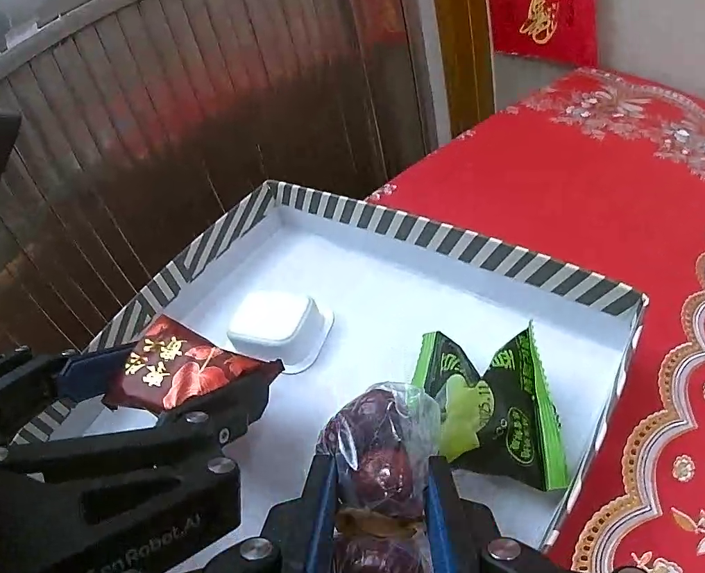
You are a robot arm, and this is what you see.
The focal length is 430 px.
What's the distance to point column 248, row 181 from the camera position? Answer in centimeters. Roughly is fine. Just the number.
46
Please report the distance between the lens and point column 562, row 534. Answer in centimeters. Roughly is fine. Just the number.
12
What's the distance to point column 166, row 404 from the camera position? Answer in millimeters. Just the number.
148
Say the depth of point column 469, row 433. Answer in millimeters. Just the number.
130
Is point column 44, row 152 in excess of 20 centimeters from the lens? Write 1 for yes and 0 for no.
1
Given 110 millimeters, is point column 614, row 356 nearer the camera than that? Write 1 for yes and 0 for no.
0
